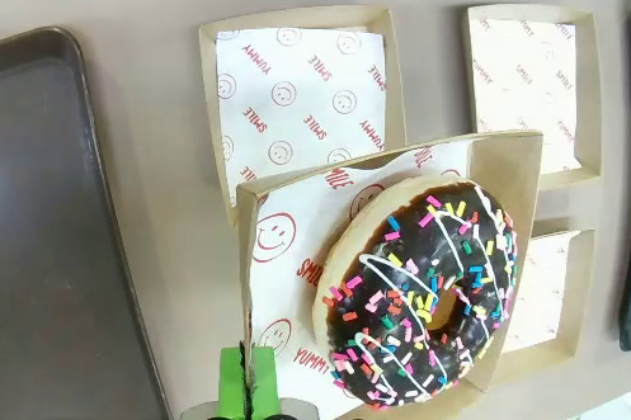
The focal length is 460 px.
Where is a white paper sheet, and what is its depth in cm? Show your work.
Position in the image: (300, 90)
Endpoints: (221, 117), (383, 107)
Apparent size = sqrt((383 - 221)^2 + (117 - 107)^2) = 162 px
Actual size ≈ 12.1 cm
Distance from the camera = focal length * actual size / apparent size = 460 * 12.1 / 162 = 34.4 cm
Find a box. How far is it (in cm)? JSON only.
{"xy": [356, 18], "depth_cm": 30.5}
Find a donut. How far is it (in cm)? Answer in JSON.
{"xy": [432, 240], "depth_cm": 14.0}
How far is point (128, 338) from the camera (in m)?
0.38
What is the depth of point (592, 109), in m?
0.32
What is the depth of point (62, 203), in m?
0.34
